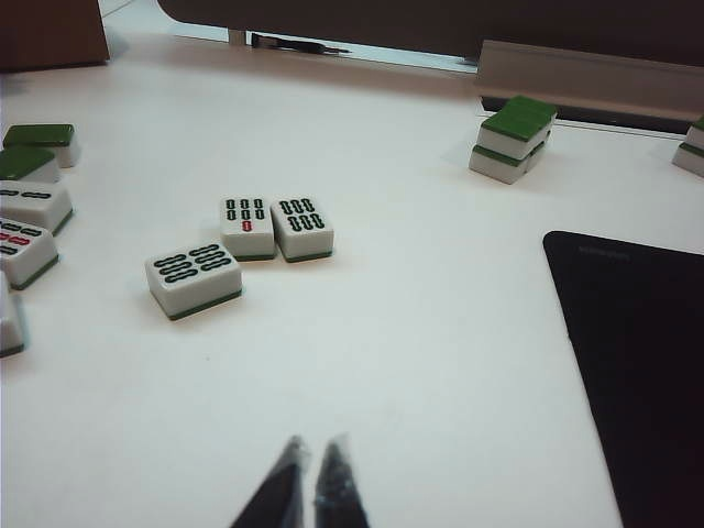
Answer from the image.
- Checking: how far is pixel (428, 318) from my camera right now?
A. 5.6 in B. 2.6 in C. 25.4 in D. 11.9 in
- D.
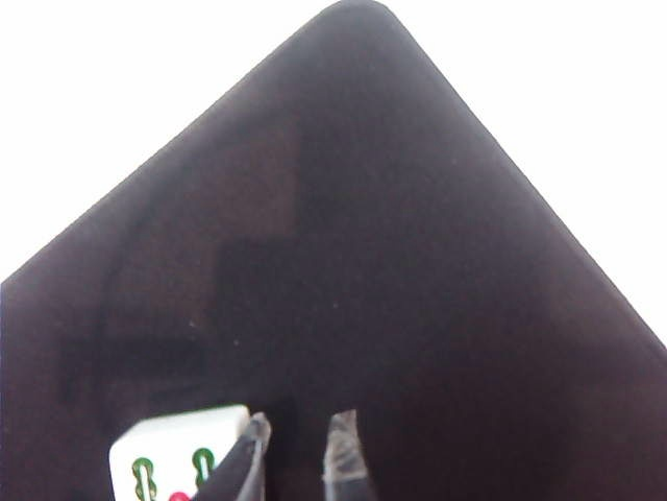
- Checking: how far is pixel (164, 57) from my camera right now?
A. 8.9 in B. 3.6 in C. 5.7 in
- C.
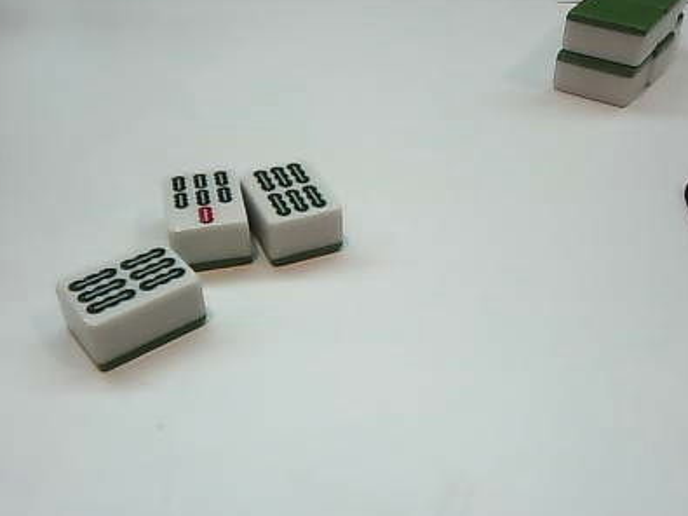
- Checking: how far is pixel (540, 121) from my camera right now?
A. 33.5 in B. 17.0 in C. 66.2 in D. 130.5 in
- B.
